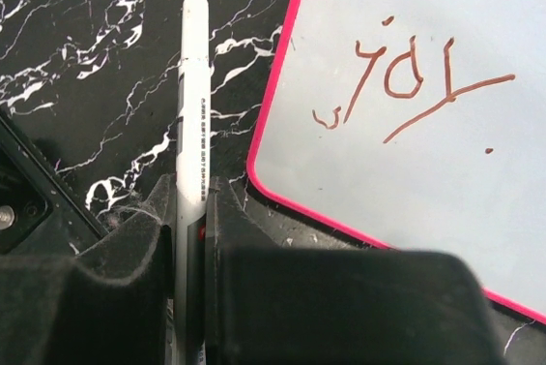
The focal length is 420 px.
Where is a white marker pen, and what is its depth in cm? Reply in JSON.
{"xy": [192, 113], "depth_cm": 12.7}
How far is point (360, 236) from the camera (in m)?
0.29
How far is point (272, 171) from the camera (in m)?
0.30
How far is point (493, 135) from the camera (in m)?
0.22
